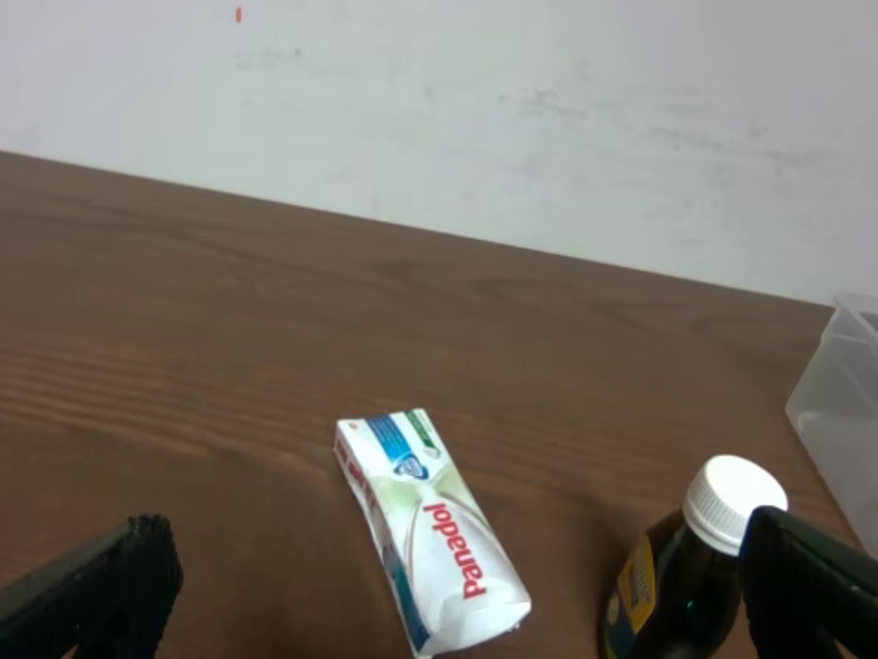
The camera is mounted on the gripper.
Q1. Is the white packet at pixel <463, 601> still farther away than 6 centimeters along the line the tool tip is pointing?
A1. Yes

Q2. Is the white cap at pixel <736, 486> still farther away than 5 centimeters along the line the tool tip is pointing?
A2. Yes

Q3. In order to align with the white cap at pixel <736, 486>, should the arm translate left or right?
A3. right

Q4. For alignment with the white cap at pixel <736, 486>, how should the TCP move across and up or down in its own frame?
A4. 10.2 centimeters to the right, 6.8 centimeters down

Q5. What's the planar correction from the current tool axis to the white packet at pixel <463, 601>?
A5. 0.7 centimeters to the right, 13.4 centimeters down

